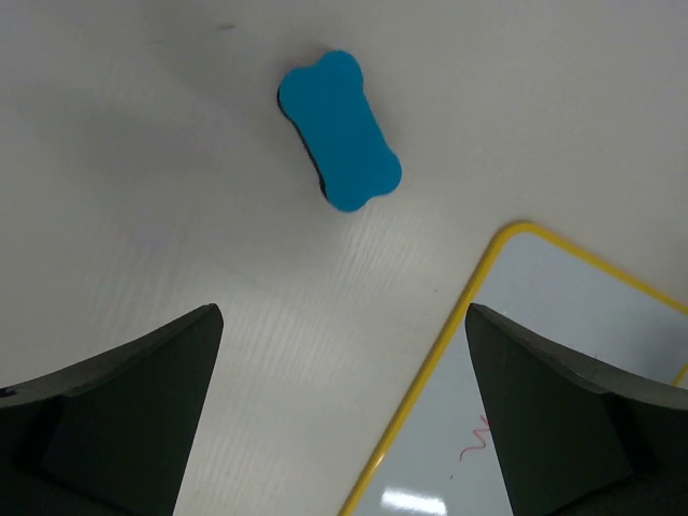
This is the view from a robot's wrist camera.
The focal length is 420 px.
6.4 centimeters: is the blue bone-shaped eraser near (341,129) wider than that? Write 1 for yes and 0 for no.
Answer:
0
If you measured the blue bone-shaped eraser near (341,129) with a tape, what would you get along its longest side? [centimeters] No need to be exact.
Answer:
Approx. 7 centimeters.
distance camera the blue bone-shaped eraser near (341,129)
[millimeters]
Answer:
Approx. 200 millimeters.
